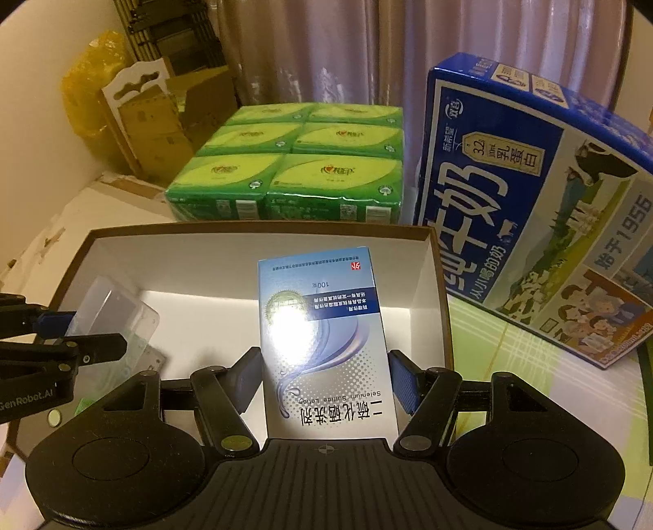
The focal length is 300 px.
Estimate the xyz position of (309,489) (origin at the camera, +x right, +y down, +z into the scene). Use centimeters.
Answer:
(-0.3, 3.7, 4.5)

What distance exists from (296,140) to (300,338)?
0.295 metres

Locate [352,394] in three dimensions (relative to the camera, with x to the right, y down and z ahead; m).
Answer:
(0.010, 0.043, 0.111)

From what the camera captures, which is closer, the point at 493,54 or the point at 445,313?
the point at 445,313

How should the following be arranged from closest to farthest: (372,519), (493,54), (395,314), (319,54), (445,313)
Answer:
(372,519)
(445,313)
(395,314)
(493,54)
(319,54)

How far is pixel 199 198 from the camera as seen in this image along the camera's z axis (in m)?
0.303

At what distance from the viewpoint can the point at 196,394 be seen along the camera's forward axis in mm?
76

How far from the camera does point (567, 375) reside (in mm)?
238

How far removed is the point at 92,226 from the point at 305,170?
3.552 ft

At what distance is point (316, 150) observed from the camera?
323 millimetres

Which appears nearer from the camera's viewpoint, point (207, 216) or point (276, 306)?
point (276, 306)

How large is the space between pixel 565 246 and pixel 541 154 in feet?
0.258

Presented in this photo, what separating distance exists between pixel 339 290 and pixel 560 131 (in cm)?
16.6

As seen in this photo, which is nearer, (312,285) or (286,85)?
(312,285)

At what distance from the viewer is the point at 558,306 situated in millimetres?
224

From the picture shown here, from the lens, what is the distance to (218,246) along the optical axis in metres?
0.257

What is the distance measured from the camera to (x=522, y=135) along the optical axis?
147mm

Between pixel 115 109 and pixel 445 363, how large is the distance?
4.329ft

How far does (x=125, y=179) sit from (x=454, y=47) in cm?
142.9

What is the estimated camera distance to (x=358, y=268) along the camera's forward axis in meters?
0.128

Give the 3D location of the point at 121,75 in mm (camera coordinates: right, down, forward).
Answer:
(-806, -816, 789)

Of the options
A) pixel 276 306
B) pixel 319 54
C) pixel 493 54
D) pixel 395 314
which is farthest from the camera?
pixel 319 54

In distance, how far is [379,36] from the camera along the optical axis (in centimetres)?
85.8
